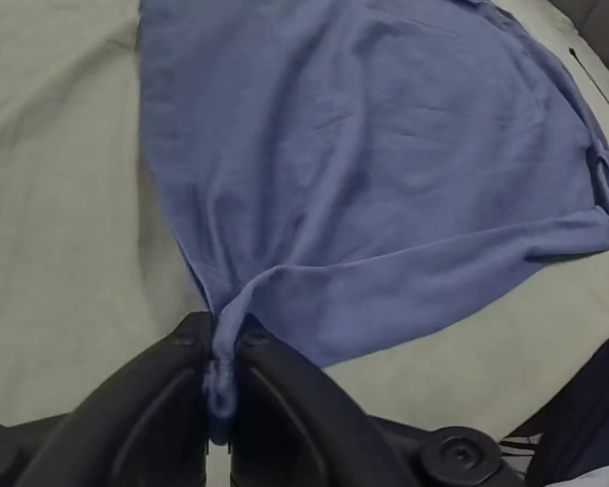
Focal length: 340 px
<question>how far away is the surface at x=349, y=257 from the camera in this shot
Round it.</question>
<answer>Roughly 8in.</answer>
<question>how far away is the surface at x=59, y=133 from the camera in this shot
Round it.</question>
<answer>Roughly 6in.</answer>
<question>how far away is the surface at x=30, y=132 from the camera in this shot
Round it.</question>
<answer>Roughly 6in.</answer>
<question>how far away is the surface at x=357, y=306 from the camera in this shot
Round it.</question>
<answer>Roughly 7in.</answer>
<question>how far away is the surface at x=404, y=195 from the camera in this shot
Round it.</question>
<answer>Roughly 9in.</answer>
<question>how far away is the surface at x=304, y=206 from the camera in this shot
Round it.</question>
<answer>Roughly 8in.</answer>
